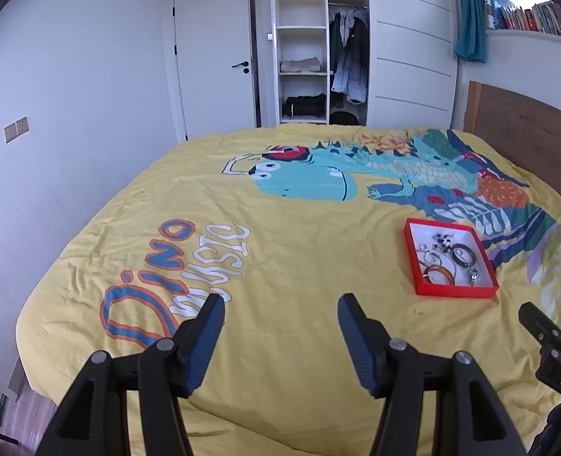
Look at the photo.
[request] Less than 3.4 metres between the lens and the surface at column 376, row 111? Reply YES or NO.
[reply] YES
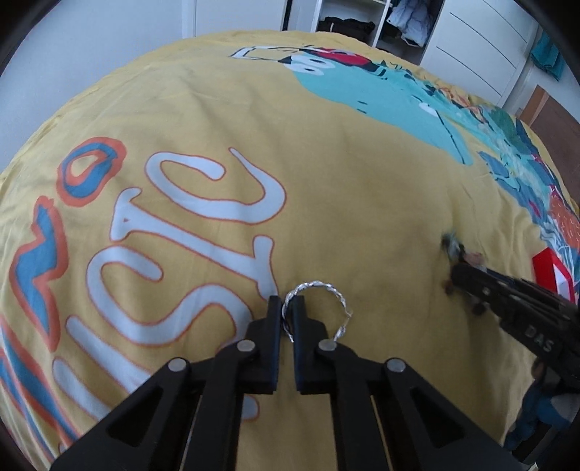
[request] Less than 0.2 metres between the lens and the surface at column 138, row 329? Reply YES or NO.
[reply] YES
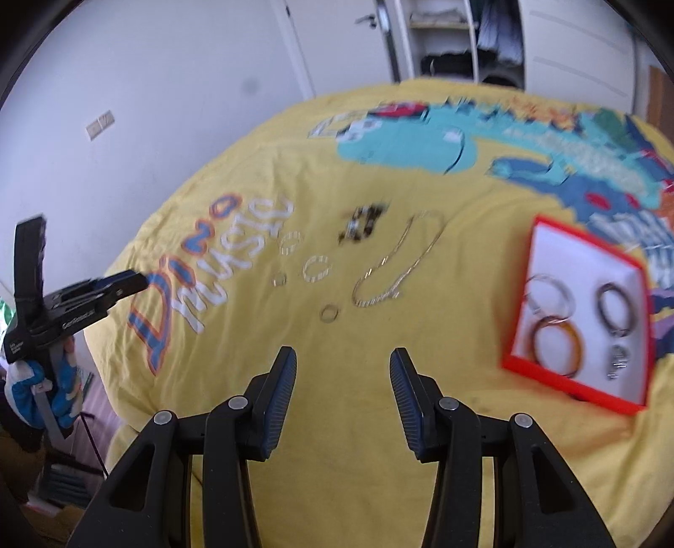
[request] Less than 0.7 metres between the lens and the surface at column 452, row 216? Reply YES or NO.
[reply] YES
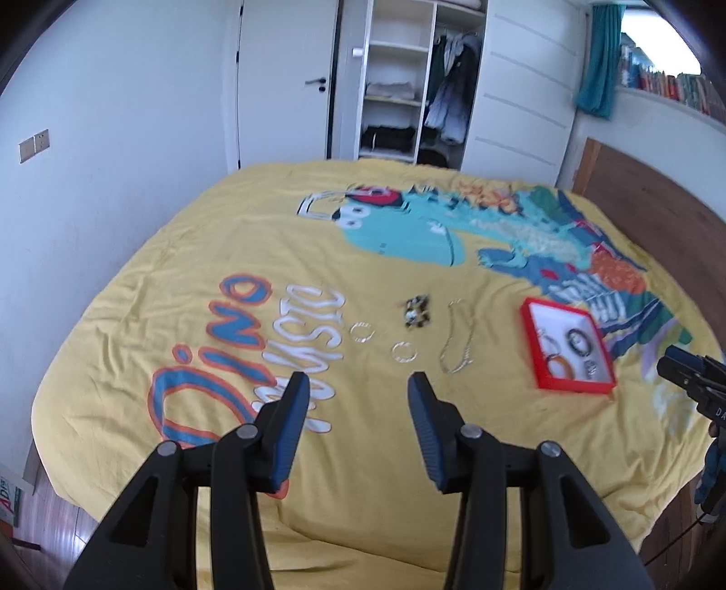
[request] Less than 0.2 metres between the lens and the surface at column 140, row 337? Reply YES or NO.
[reply] NO
